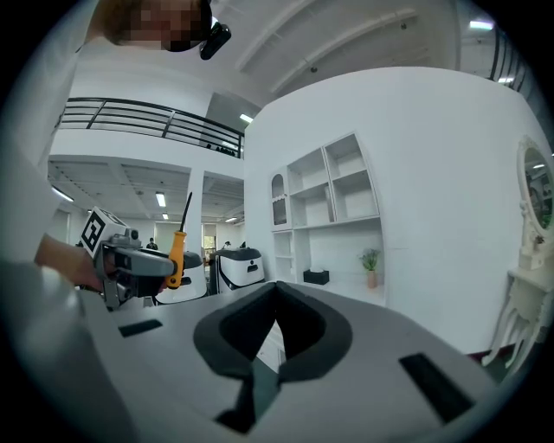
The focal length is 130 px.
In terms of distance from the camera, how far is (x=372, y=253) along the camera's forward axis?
0.79m

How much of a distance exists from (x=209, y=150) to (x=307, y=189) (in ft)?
6.65

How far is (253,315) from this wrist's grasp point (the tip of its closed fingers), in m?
0.04

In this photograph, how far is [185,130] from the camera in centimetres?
202.4

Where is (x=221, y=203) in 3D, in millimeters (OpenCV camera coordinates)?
(-1897, -548, 4219)

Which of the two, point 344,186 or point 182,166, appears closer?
point 344,186

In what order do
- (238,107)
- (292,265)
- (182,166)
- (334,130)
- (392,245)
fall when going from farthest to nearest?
(238,107), (182,166), (292,265), (334,130), (392,245)

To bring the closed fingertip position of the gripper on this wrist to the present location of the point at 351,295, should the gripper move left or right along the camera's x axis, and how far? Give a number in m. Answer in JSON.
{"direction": "right", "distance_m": 0.501}

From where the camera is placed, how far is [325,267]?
1.15m

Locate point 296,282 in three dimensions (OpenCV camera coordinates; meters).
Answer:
(0.169, 0.549, 1.075)

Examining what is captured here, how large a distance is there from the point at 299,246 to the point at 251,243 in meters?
1.08

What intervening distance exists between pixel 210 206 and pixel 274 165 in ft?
11.55

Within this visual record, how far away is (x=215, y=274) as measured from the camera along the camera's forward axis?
1.46 meters

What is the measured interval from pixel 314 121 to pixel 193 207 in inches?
78.66

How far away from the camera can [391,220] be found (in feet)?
2.48

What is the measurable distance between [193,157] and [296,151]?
169.7 cm

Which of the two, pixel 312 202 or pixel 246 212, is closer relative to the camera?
pixel 312 202

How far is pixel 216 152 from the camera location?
2.14 meters

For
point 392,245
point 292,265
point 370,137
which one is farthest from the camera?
point 292,265

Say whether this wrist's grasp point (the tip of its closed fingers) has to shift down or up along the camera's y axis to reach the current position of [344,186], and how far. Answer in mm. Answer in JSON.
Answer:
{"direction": "up", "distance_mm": 334}

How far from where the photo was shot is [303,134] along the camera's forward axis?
53.52 inches

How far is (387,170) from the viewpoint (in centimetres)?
76.9

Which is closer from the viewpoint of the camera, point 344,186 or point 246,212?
point 344,186

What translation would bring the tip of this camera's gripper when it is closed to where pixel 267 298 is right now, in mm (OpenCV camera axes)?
(0, 7, -16)

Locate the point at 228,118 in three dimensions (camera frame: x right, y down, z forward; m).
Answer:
(-1.687, -3.542, 3.764)

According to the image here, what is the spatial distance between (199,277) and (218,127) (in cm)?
303.5

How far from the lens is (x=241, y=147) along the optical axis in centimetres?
270.1
